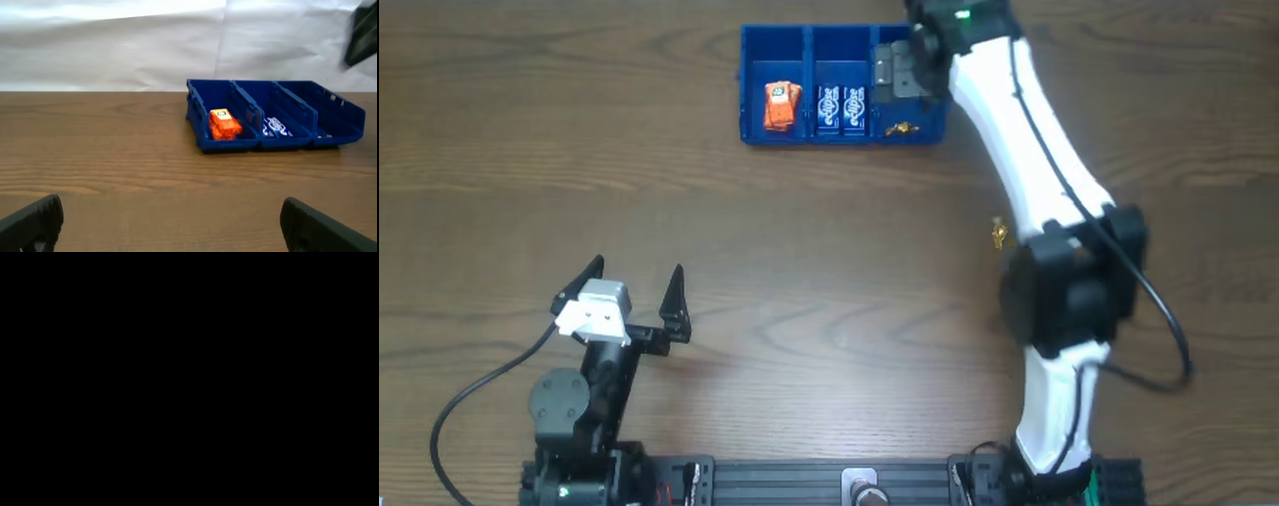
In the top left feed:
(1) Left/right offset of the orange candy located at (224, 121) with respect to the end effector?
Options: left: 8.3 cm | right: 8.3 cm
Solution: right: 8.3 cm
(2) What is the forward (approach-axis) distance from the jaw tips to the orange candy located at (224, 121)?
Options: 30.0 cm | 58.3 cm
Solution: 30.0 cm
